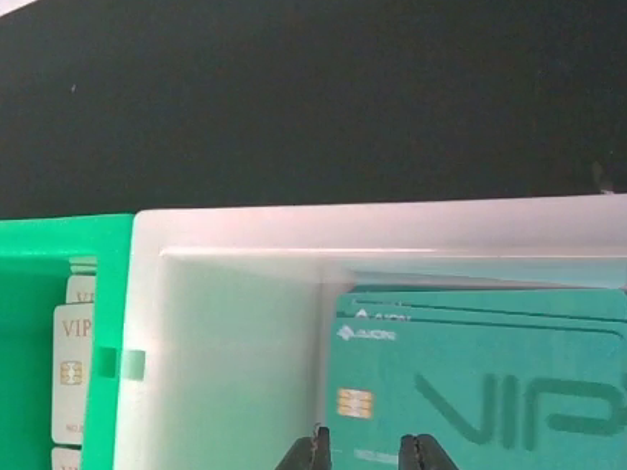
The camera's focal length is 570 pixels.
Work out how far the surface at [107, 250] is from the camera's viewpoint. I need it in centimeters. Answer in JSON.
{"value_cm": 13.9}
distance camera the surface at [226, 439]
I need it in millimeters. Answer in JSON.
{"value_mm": 145}
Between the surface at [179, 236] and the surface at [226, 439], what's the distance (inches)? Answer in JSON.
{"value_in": 2.2}
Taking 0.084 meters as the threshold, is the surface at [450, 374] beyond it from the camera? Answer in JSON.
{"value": true}
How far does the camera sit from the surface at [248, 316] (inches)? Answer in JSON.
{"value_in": 6.0}
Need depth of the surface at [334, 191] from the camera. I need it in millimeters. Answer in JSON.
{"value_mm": 202}
